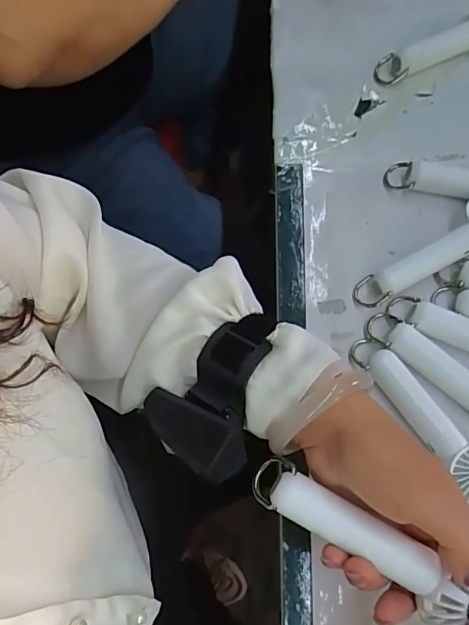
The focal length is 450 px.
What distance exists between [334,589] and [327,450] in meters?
0.14

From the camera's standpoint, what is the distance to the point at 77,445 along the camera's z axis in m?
0.21

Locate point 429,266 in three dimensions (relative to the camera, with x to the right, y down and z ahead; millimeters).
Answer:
(165, -36, 389)

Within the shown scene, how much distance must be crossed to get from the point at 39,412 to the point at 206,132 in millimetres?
826

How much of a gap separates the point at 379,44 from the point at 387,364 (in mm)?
350

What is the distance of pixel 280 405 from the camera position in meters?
0.25

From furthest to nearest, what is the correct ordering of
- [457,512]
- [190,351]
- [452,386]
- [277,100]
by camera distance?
[277,100] > [452,386] > [190,351] > [457,512]

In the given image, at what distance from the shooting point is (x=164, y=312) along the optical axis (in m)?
0.28

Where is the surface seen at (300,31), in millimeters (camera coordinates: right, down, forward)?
(68, -282, 509)

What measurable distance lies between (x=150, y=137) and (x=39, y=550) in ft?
1.98

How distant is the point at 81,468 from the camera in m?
0.20

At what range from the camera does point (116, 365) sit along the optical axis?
30.5cm

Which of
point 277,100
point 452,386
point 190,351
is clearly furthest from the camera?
point 277,100

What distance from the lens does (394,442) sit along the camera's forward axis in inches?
8.45

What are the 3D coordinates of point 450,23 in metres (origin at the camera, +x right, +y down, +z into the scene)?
(0.223, -0.292, 0.511)

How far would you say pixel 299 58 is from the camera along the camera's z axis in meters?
0.49

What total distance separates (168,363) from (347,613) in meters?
0.22

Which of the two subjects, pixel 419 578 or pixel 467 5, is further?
pixel 467 5

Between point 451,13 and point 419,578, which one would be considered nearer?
point 419,578

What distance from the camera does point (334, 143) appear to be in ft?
1.52

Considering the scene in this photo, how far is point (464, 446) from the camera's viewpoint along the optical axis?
1.055 ft

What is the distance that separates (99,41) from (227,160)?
0.69 metres

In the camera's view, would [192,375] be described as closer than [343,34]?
Yes
